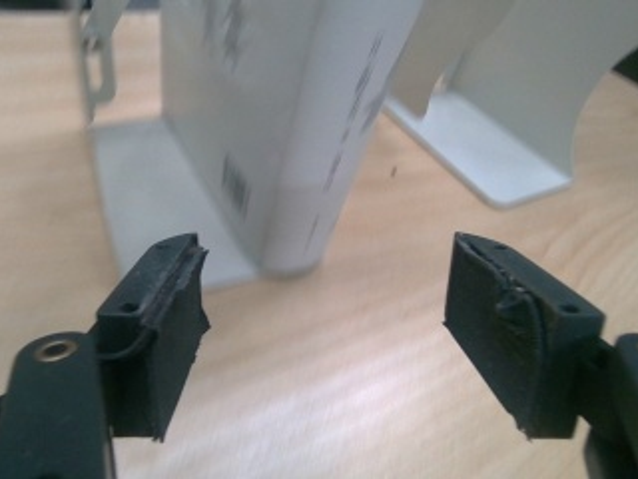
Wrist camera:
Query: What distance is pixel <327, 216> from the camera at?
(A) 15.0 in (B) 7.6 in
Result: B
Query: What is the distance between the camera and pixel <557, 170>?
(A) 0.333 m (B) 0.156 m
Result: A
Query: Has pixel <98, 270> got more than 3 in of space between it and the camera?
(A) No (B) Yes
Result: B
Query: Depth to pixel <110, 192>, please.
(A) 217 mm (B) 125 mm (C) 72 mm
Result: A
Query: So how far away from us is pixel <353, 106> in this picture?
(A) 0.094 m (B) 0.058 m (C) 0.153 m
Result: C
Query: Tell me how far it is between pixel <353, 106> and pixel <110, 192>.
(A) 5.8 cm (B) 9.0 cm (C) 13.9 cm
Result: C
